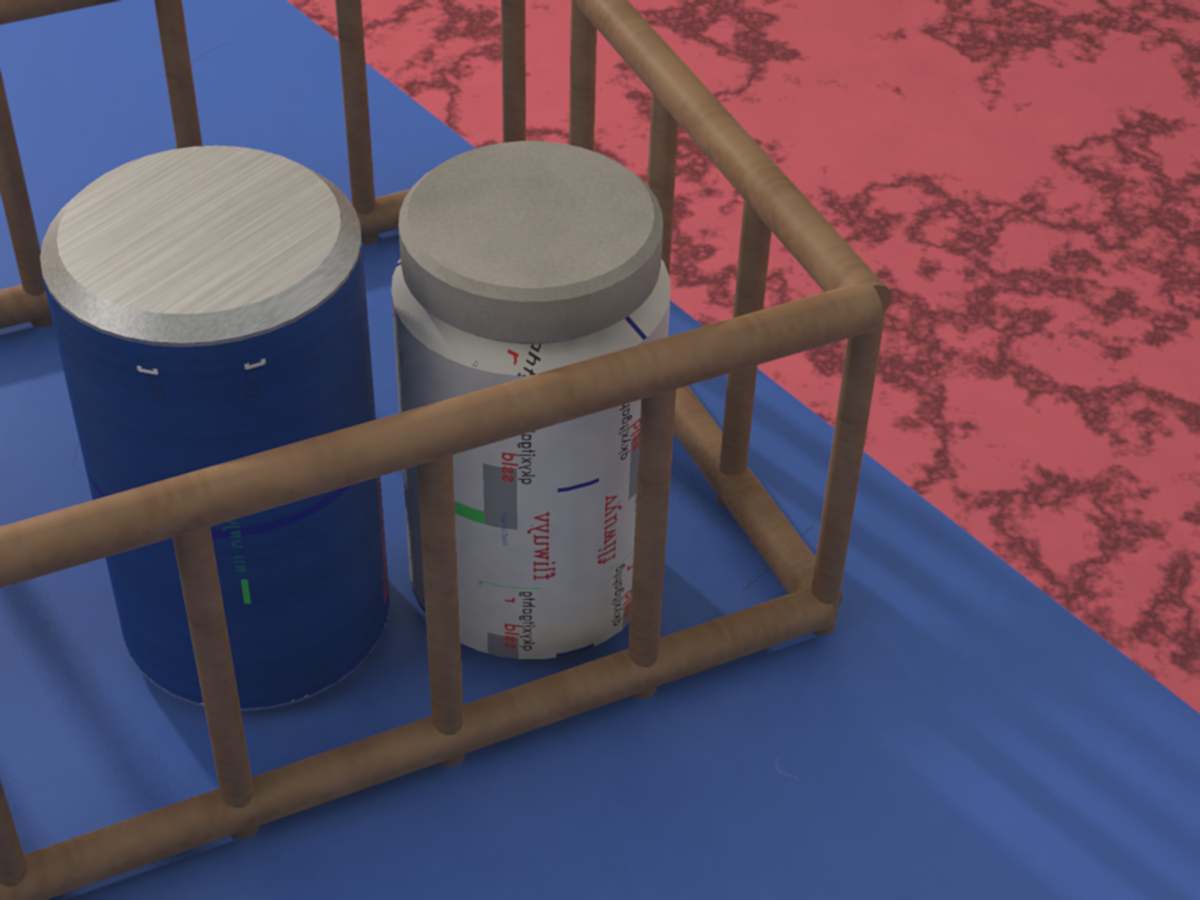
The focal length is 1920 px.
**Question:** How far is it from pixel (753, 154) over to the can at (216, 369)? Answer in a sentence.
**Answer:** Taking depth into account, pixel (753, 154) and the can at (216, 369) are 13.8 centimetres apart.

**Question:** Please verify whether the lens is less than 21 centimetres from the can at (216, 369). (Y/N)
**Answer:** N

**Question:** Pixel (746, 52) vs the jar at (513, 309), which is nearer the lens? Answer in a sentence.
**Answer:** Of pixel (746, 52) and the jar at (513, 309), the lower depth value goes to the jar at (513, 309).

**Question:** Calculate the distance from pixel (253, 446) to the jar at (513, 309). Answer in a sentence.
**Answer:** A string stretched from pixel (253, 446) to the jar at (513, 309) would measure 6.1 centimetres.

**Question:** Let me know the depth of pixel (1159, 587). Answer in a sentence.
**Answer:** From where the picture was taken, pixel (1159, 587) is about 156.7 centimetres away.

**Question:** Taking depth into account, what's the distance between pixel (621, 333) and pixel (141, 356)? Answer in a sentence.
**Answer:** Measured point to point, pixel (621, 333) and pixel (141, 356) are 10.0 centimetres apart.

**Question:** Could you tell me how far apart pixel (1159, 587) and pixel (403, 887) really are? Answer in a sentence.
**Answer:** From pixel (1159, 587) to pixel (403, 887) it is 124.7 centimetres.

